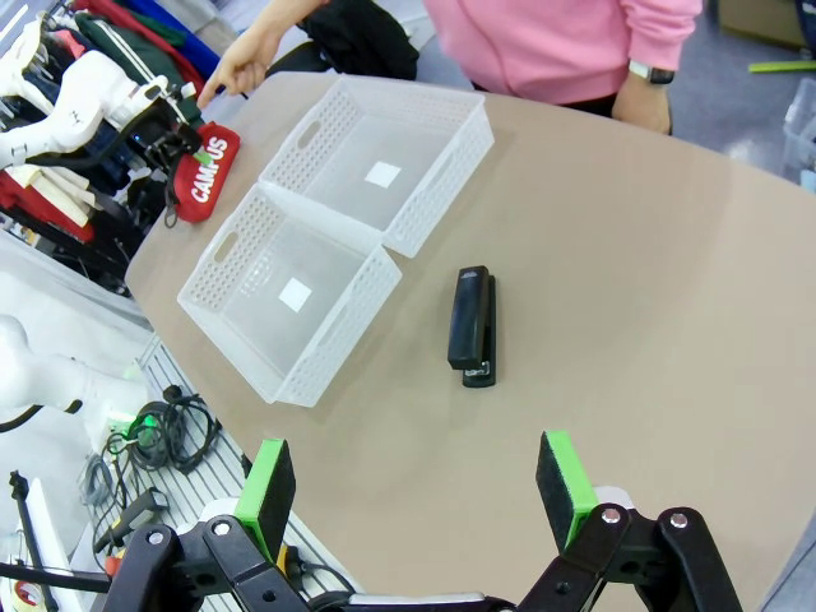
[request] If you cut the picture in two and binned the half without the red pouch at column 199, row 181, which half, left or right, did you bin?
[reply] right
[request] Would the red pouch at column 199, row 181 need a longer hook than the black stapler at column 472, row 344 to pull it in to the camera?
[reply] yes
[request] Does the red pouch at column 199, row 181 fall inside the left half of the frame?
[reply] yes
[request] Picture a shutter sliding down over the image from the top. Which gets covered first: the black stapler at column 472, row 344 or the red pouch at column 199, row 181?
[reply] the red pouch
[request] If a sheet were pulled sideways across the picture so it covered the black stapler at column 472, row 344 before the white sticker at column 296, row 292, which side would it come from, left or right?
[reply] right
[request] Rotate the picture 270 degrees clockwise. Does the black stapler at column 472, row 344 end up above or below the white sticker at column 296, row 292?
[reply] above
